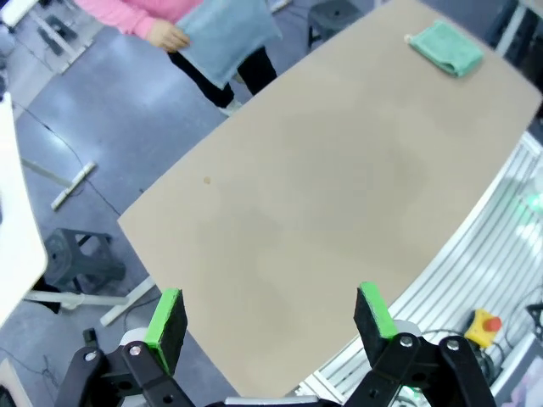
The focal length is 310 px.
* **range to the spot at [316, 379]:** 68.9 centimetres
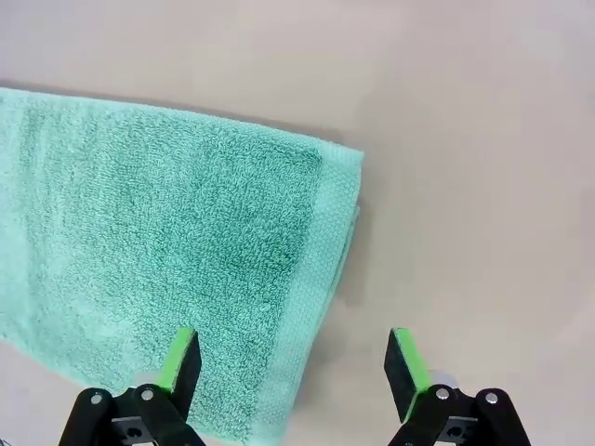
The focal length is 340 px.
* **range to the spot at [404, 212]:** 14.8 centimetres
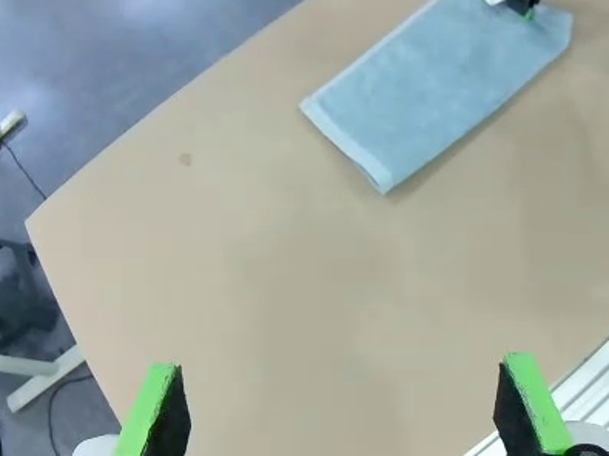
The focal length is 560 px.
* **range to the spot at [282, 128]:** 70.7 centimetres
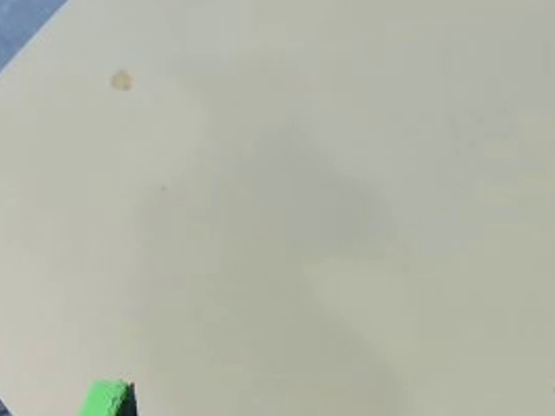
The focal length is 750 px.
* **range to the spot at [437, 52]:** 55.1 centimetres
